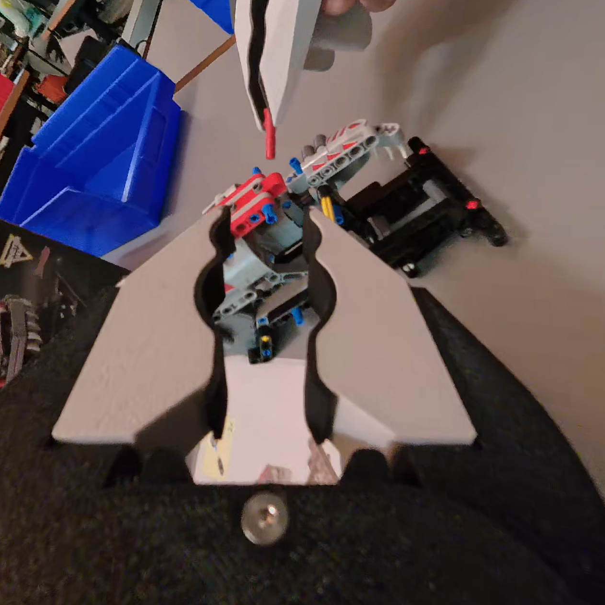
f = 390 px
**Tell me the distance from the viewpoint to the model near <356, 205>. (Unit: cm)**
I'd say 22.3 centimetres.

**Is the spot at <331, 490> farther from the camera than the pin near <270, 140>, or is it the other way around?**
Looks like the pin near <270, 140>.

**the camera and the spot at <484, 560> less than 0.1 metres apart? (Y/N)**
Y

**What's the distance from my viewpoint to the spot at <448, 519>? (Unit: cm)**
Roughly 5.6 centimetres.

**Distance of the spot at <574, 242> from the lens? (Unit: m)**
It's roughly 0.180 metres from the lens.

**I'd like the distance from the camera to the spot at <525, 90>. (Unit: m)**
Around 0.211 metres.

